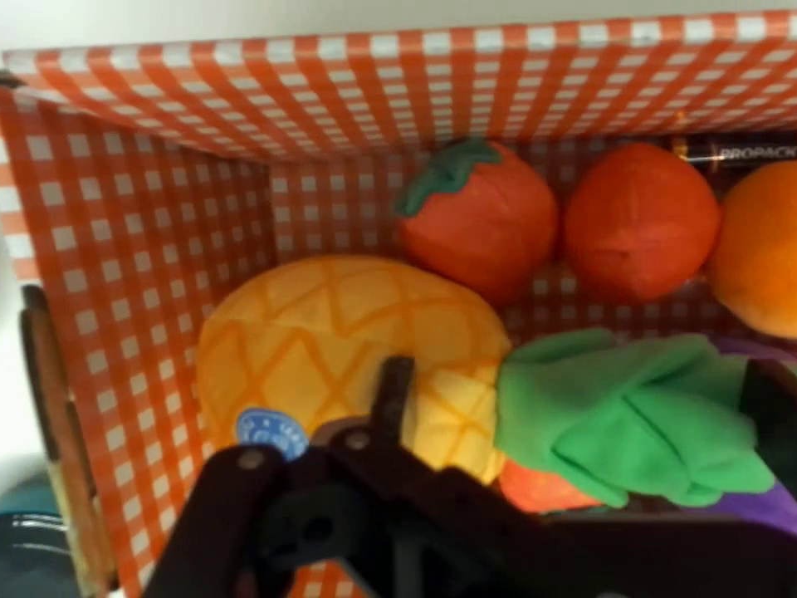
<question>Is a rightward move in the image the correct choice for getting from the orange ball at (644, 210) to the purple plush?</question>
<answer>yes</answer>
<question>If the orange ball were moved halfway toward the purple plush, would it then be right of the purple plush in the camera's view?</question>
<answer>no</answer>
